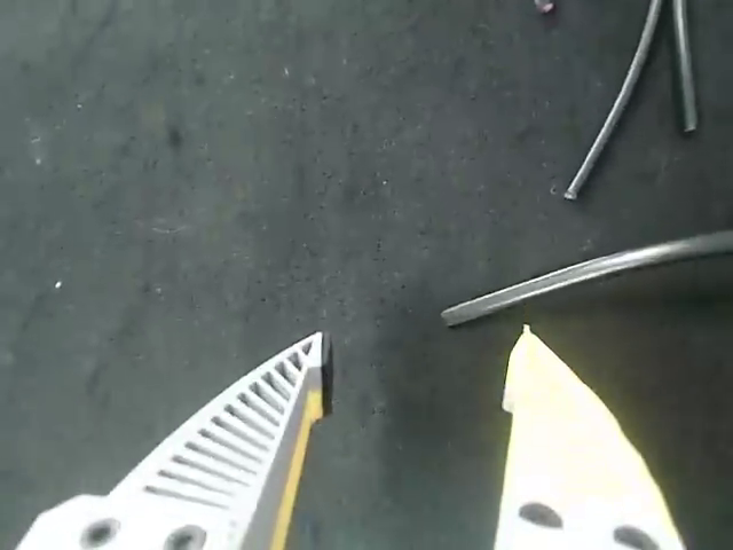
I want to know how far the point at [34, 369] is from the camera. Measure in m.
0.172 m
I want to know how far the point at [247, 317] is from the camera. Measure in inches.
6.1 in
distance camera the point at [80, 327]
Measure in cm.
16.9 cm
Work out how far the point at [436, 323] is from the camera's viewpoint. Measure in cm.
14.0 cm
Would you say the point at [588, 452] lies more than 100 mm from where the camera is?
no
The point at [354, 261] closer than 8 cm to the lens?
no
